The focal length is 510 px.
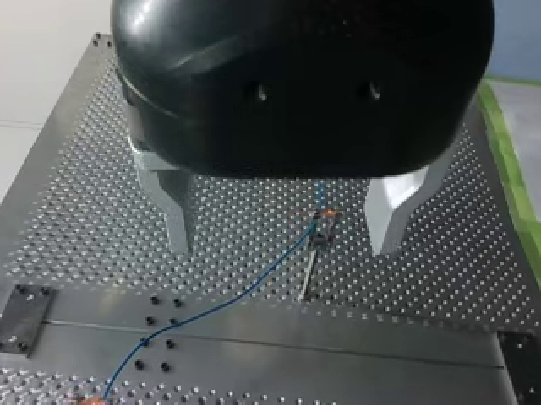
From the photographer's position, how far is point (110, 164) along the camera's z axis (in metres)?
0.833

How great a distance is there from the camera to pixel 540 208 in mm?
865

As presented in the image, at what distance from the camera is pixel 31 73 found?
1.731 meters

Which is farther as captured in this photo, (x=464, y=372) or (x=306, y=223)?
(x=306, y=223)

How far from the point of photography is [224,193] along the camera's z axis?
0.814 m

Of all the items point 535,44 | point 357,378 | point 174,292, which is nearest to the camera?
point 357,378

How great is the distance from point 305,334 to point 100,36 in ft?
2.685

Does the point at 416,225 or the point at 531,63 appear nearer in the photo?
the point at 416,225

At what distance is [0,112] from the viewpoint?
185.5 centimetres

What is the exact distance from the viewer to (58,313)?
0.632 m

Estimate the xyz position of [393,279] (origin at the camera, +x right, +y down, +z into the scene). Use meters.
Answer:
(0.172, 0.108, 0.728)

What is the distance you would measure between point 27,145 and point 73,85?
3.244 feet

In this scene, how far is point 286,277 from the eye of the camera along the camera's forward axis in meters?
0.710

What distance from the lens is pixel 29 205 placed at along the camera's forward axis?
75.2 cm

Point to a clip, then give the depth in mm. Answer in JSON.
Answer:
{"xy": [323, 221], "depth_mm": 584}

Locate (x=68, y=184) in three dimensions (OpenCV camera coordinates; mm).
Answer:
(-315, -28, 789)

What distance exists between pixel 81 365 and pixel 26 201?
0.294m

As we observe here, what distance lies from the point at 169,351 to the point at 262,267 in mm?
179

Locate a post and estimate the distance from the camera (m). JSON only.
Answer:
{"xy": [310, 274], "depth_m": 0.656}
